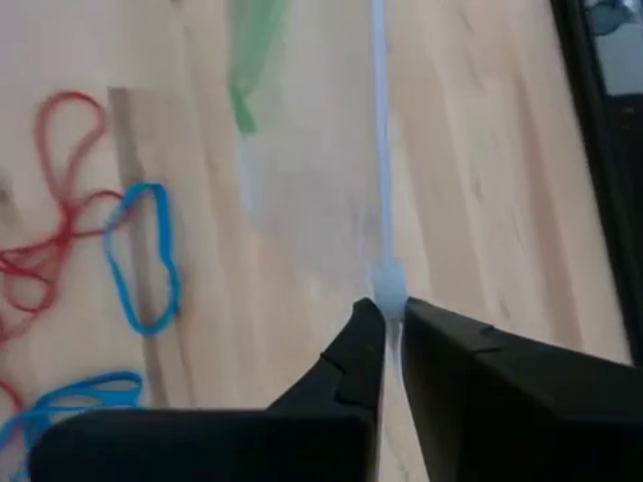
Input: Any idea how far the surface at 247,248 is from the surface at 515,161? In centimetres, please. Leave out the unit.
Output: 22.0
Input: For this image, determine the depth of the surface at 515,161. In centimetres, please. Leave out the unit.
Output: 33.0
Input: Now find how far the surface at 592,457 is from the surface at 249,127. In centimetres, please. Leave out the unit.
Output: 24.3
